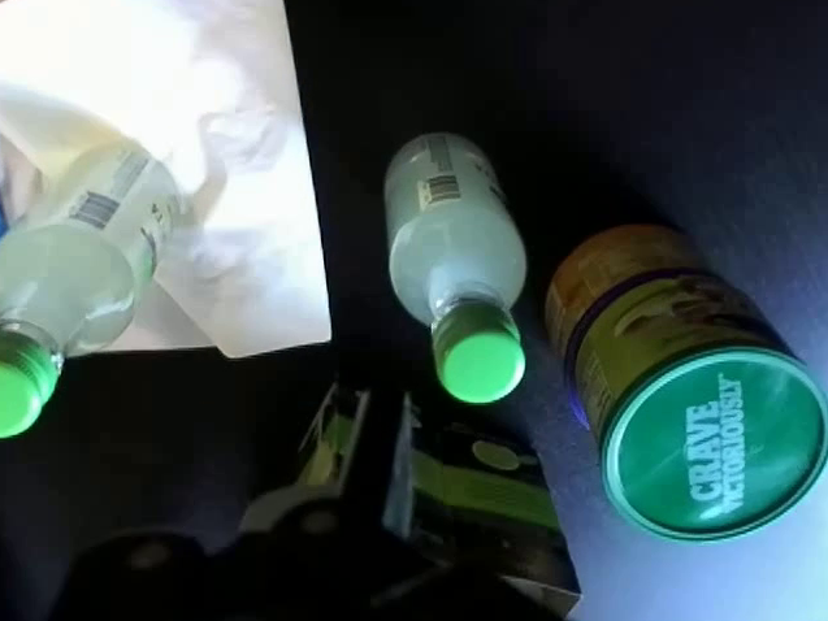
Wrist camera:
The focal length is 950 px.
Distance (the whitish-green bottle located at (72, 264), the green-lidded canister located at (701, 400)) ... 0.215 m
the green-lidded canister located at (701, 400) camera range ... 0.335 m
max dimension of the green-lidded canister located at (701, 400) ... 0.141 m
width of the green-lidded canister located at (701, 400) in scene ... 0.076 m
